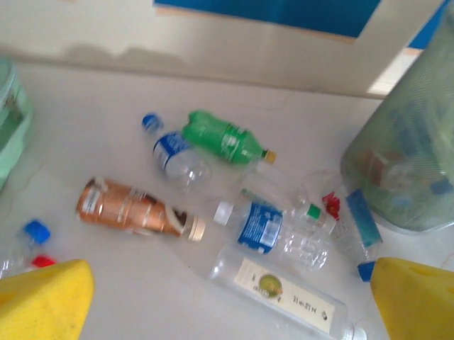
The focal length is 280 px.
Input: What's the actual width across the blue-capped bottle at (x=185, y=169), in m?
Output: 0.053 meters
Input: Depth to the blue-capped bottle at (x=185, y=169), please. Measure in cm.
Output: 39.8 centimeters
